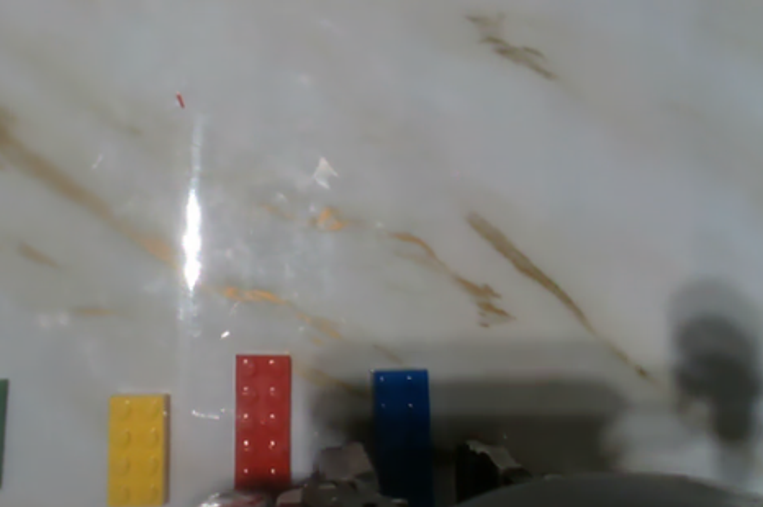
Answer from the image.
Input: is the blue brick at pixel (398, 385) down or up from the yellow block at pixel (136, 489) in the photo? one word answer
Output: Up.
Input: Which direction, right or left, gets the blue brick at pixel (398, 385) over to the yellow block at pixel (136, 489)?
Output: Left.
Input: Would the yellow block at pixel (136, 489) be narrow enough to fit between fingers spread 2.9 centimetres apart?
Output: Yep.
